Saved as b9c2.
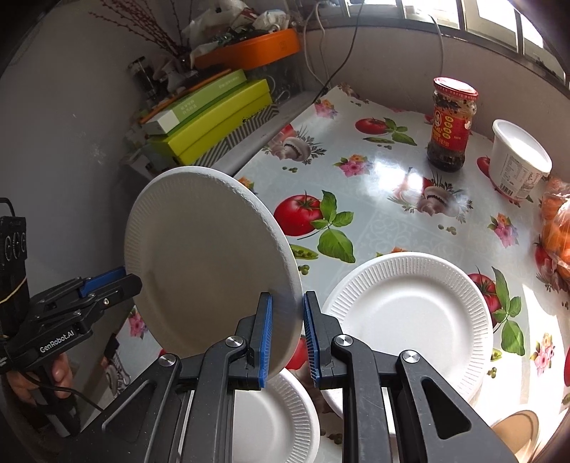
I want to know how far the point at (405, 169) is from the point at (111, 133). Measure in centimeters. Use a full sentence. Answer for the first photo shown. The estimated distance from the point at (111, 133) to the point at (405, 169) is 104.6 centimetres.
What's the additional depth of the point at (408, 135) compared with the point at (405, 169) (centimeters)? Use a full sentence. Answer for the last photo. The range offset of the point at (408, 135) beyond the point at (405, 169) is 4.2 centimetres.
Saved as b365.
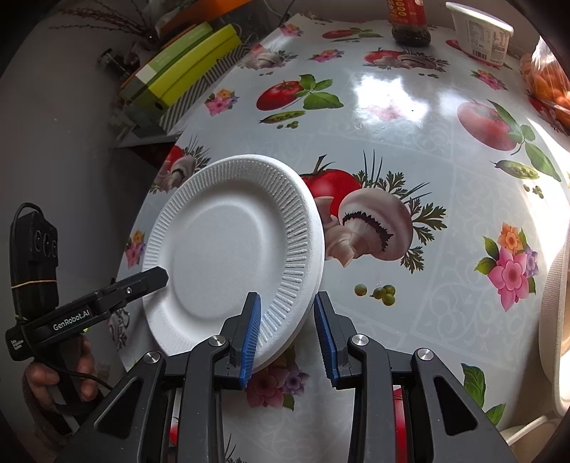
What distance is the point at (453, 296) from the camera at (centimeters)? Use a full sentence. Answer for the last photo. Along the camera's viewing axis, the point at (453, 296) is 9.9 centimetres out.
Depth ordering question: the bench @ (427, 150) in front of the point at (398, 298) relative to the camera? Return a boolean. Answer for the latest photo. False
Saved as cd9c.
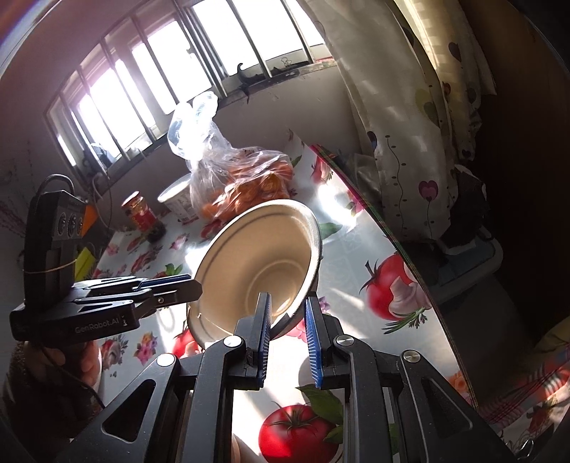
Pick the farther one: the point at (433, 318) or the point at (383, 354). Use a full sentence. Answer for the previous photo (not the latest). Comparing the point at (383, 354) and the point at (433, 318), the more distant object is the point at (433, 318).
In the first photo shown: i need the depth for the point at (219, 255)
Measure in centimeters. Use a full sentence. From the lens, the point at (219, 255) is about 14.1 centimetres away.
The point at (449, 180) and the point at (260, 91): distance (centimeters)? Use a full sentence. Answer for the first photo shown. A string stretched from the point at (449, 180) to the point at (260, 91) would measure 43.5 centimetres.
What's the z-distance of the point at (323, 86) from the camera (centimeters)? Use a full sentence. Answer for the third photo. By my estimate, the point at (323, 86) is 51.9 centimetres from the camera.
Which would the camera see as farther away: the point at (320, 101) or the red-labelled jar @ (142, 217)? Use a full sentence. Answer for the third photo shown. Between the point at (320, 101) and the red-labelled jar @ (142, 217), the greater distance from the camera belongs to the point at (320, 101).
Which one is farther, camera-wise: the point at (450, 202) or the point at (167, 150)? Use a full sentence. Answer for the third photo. Depth comparison of the point at (450, 202) and the point at (167, 150): the farther is the point at (167, 150).
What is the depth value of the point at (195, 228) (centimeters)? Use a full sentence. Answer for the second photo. The point at (195, 228) lies at roughly 19.0 centimetres from the camera.
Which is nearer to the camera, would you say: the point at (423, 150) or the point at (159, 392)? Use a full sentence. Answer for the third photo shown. In the depth comparison of the point at (423, 150) and the point at (159, 392), the closer one is the point at (159, 392).
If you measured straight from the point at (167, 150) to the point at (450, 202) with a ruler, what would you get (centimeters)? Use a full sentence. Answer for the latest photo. The distance of the point at (167, 150) from the point at (450, 202) is about 80.7 centimetres.
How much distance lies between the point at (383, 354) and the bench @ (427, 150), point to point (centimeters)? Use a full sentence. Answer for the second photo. Measured in 3D, the distance from the point at (383, 354) to the bench @ (427, 150) is 15.4 centimetres.
